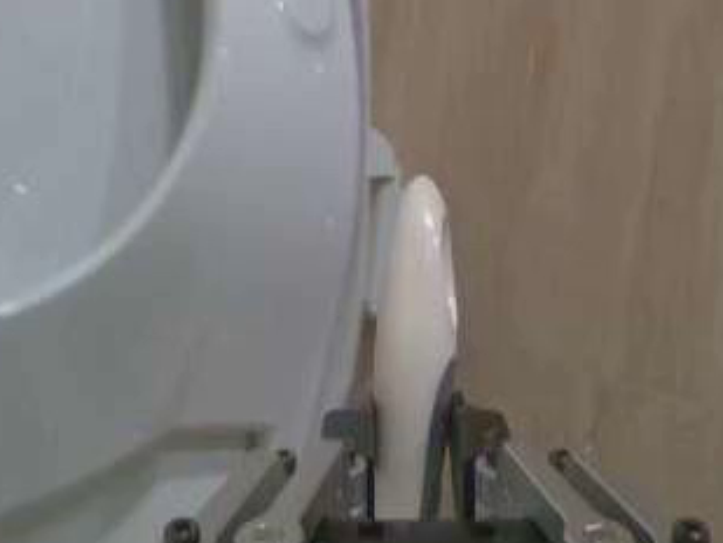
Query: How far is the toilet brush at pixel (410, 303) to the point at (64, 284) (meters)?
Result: 0.164 meters.
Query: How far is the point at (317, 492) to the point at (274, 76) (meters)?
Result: 0.227 meters.
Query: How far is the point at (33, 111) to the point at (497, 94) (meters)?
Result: 0.479 meters.
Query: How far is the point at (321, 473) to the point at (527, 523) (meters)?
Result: 0.040 meters.
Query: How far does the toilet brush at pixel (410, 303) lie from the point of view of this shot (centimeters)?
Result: 18.4 centimeters.
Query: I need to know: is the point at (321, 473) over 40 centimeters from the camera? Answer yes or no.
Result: No.
